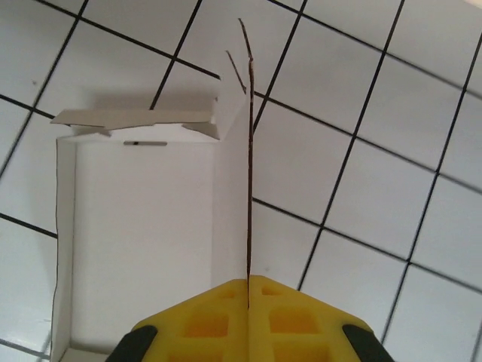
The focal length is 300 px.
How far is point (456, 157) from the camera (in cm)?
31.9
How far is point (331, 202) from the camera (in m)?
0.301
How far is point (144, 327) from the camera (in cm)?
6.3
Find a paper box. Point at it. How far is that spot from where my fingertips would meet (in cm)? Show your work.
Where the fingertips would meet: pixel (247, 294), depth ~ 9.3 cm
Paper box: pixel (153, 203), depth ~ 28.3 cm
Forward = object depth - fingertip depth = 28.3 - 9.3 = 19.0 cm
Right of the fingertips ~ -8.5 cm
Down from the fingertips ~ -1.6 cm
Total distance = sqrt(forward**2 + right**2 + down**2) = sqrt(19.0**2 + (-8.5)**2 + (-1.6)**2) = 20.9 cm
